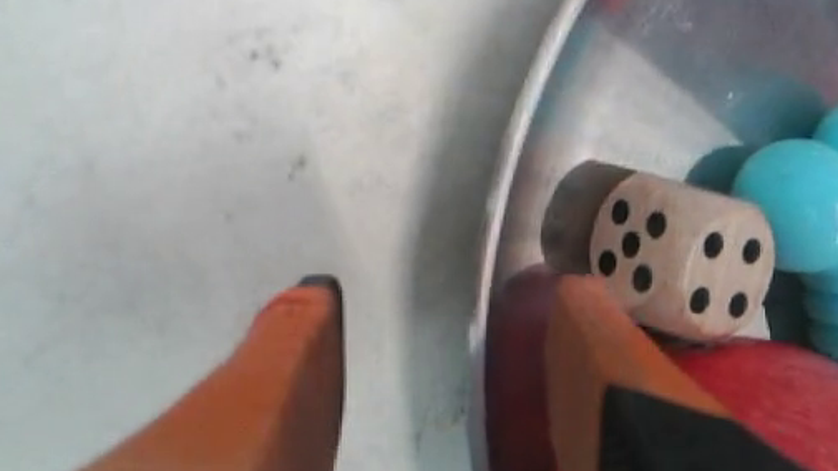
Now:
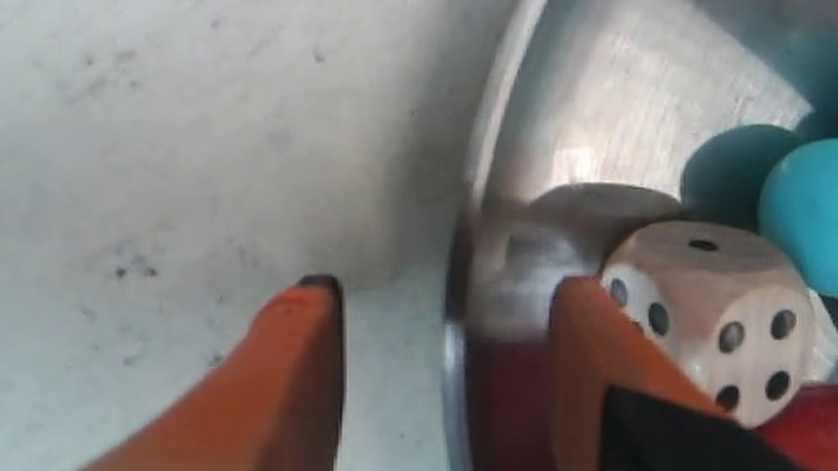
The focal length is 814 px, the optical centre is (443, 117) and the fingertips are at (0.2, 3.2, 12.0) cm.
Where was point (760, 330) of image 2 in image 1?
[735, 248]
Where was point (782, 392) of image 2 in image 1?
[741, 312]
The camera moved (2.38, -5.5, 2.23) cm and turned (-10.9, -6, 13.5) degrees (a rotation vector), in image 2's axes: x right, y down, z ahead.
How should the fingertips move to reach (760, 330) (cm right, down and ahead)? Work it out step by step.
Match in image 1: (735, 248)
Lens distortion: small
With the camera's turn undone = (735, 248) rotated by (10.9, 6, -13.5) degrees = (839, 11)
Parallax in y = 11 - 330 = -319 px
Pixels from centre = 11 - 117 = -106 px
Depth = (focal length × move down - pixels from centre × move ahead) / parallax = (814 × (-5.5) - (-106) × 2.23) / (-319) = (-4477 - (-236.38)) / (-319) = -4240.62 / (-319) = 13.3 cm
Right of the camera = (x - centre x) × depth / focal length = (760 - 443) × 13.3 / 814 = 5.2 cm
Down from the camera = (y - centre y) × depth / focal length = (330 - 117) × 13.3 / 814 = 3.5 cm
From the fingertips = (right, down, depth) - fingertips = (5.2, 3.5, 13.3) - (0.2, 3.2, 12.0) = (5.0, 0.3, 1.3) cm
Is that point where the fingertips would close? maybe
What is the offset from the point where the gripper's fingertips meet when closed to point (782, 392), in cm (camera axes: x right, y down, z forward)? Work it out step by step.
Match in image 1: (741, 312)
Lens distortion: small
With the camera's turn undone = (741, 312) rotated by (10.9, 6, -13.5) degrees = (855, 74)
Parallax in y = 74 - 392 = -318 px
Pixels from centre = 74 - 117 = -43 px
Depth = (focal length × move down - pixels from centre × move ahead) / parallax = (814 × (-5.5) - (-43) × 2.23) / (-318) = (-4477 - (-95.89)) / (-318) = -4381.11 / (-318) = 13.8 cm
Right of the camera = (x - centre x) × depth / focal length = (782 - 443) × 13.8 / 814 = 5.7 cm
Down from the camera = (y - centre y) × depth / focal length = (392 - 117) × 13.8 / 814 = 4.7 cm
From the fingertips = (right, down, depth) - fingertips = (5.7, 4.7, 13.8) - (0.2, 3.2, 12.0) = (5.5, 1.5, 1.8) cm
Is that point where the fingertips would close? no
